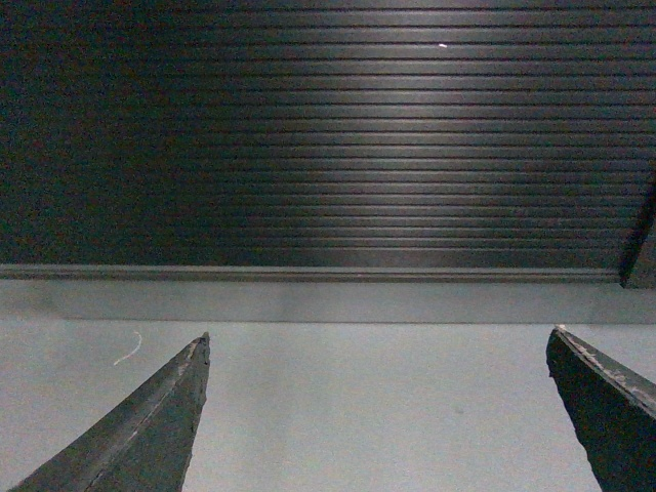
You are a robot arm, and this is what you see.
**Please identify which of pixel (113, 106) and pixel (410, 244) is nearest the camera.**
Closer: pixel (113, 106)

**How far is pixel (602, 150) from me, looking through this camera?**
The camera is 27.5 inches from pixel (602, 150).

**What's the depth to pixel (457, 155)?**
Depth: 27.6 inches.

**what is distance of pixel (227, 269) to the camera**
That's 33.0 inches.

**Which is closest to the camera between pixel (486, 44) and pixel (497, 228)?**
Pixel (486, 44), it seems.

**what is distance between pixel (410, 244) and pixel (486, 44)**
Looks like 14.0 inches.

**How far is it from pixel (497, 228) over to pixel (457, 155)?**
The distance is about 6.6 inches.

